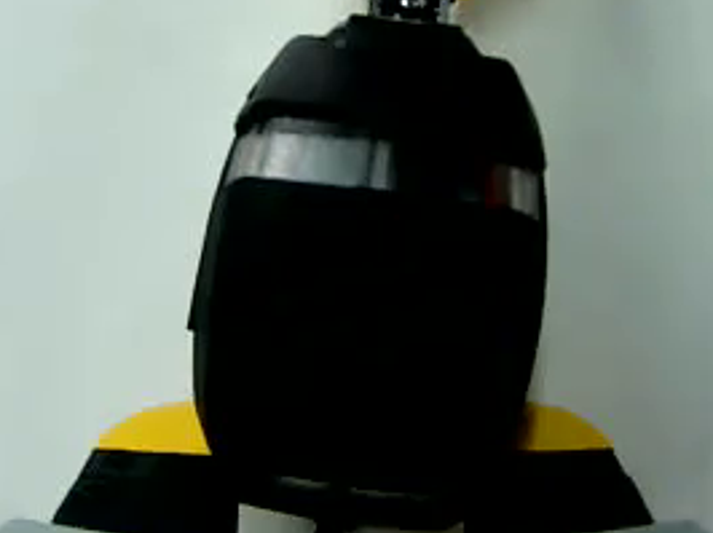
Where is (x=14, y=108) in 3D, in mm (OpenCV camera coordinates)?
(-120, -49, 167)

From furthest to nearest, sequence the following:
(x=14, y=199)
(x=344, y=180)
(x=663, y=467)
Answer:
(x=14, y=199)
(x=663, y=467)
(x=344, y=180)

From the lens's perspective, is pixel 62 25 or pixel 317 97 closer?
pixel 317 97

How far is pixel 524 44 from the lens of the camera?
17.1cm

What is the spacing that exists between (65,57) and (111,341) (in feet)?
0.34

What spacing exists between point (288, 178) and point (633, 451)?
0.12m

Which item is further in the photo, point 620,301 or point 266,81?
point 620,301

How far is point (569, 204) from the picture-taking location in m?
0.16

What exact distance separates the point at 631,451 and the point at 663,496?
18 millimetres

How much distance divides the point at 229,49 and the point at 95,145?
2.13 inches

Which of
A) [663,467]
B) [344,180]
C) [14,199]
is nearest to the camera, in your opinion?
[344,180]

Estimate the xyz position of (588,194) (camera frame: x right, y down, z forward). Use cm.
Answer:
(6.8, -1.9, 15.6)

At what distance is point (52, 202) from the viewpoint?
0.517 ft

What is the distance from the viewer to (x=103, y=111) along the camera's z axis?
0.17 meters

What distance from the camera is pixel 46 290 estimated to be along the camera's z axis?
15.0cm

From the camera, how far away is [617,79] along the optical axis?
167mm

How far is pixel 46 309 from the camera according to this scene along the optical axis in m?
0.15

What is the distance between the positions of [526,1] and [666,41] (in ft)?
0.18

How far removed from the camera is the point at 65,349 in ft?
0.48

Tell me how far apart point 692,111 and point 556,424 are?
0.417ft

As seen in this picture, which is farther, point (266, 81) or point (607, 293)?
point (607, 293)

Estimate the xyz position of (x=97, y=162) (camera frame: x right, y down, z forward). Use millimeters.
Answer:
(-81, -29, 161)

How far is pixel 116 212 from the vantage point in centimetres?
15.7
